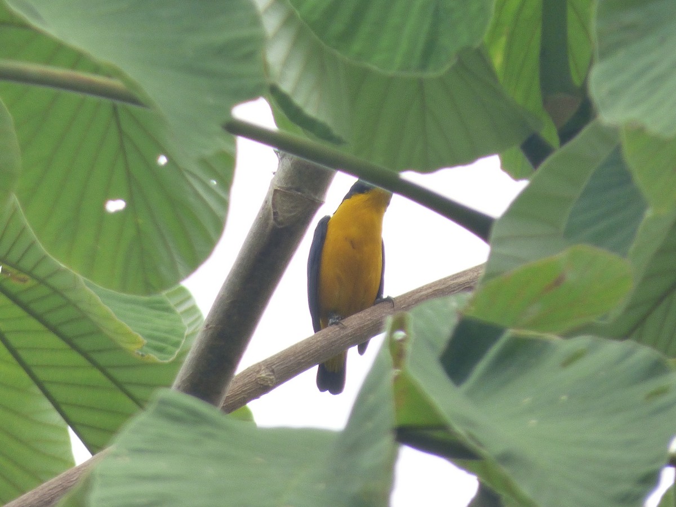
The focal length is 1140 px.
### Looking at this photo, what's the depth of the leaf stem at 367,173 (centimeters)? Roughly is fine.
55 centimeters

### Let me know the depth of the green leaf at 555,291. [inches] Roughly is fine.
18 inches

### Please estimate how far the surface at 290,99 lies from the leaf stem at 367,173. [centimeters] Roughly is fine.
6 centimeters

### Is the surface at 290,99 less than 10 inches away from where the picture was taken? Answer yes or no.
no

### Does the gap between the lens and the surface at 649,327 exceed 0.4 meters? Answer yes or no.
yes

